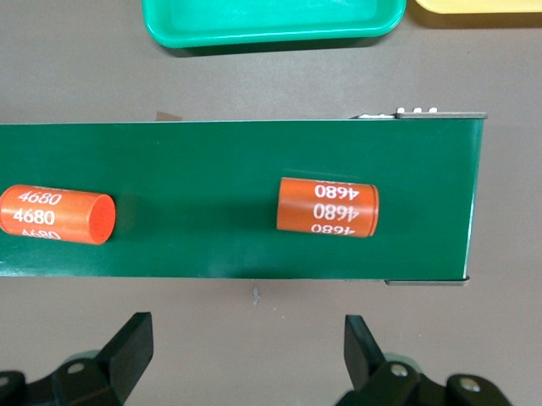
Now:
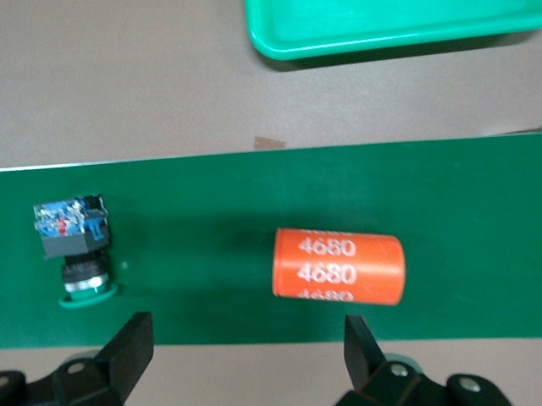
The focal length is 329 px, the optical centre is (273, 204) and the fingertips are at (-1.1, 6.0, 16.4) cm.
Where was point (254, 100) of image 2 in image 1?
[155, 80]
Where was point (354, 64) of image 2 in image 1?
[238, 55]
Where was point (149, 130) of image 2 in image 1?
[67, 100]
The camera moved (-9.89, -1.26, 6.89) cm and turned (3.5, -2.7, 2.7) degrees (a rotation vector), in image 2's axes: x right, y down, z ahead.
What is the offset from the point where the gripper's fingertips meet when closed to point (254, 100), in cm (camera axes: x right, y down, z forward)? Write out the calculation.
Same point in image 1: (155, 80)
Lens distortion: small
Corrected for the turn = (155, 80) rotated by (-3.5, 2.7, -2.7) degrees = (169, 109)
Disparity in x = 169 - 254 = -85 px
Pixels from centre = 169 - 273 = -104 px
Depth = (focal length * move right - pixels from centre * move ahead) / disparity = (329 * (-9.89) - (-104) * 6.89) / (-85) = (-3253.81 - (-716.56)) / (-85) = -2537.25 / (-85) = 29.9 cm
Right of the camera = (x - centre x) * depth / focal length = (254 - 273) * 29.9 / 329 = -1.7 cm
Down from the camera = (y - centre y) * depth / focal length = (100 - 204) * 29.9 / 329 = -9.5 cm
From the fingertips = (right, down, depth) - fingertips = (-1.7, -9.5, 29.9) - (-1.1, 6.0, 16.4) = (-0.6, -15.5, 13.5) cm
If I closed now, would that point be between the fingertips? no
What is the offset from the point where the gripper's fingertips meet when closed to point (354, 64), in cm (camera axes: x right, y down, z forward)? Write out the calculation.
Same point in image 1: (238, 55)
Lens distortion: small
Corrected for the turn = (238, 55) rotated by (-3.5, 2.7, -2.7) degrees = (248, 81)
Disparity in x = 248 - 354 = -106 px
Pixels from centre = 248 - 273 = -25 px
Depth = (focal length * move right - pixels from centre * move ahead) / disparity = (329 * (-9.89) - (-25) * 6.89) / (-106) = (-3253.81 - (-172.25)) / (-106) = -3081.56 / (-106) = 29.1 cm
Right of the camera = (x - centre x) * depth / focal length = (354 - 273) * 29.1 / 329 = 7.2 cm
Down from the camera = (y - centre y) * depth / focal length = (64 - 204) * 29.1 / 329 = -12.4 cm
From the fingertips = (right, down, depth) - fingertips = (7.2, -12.4, 29.1) - (-1.1, 6.0, 16.4) = (8.3, -18.4, 12.7) cm
If I closed now, would that point be between the fingertips? no
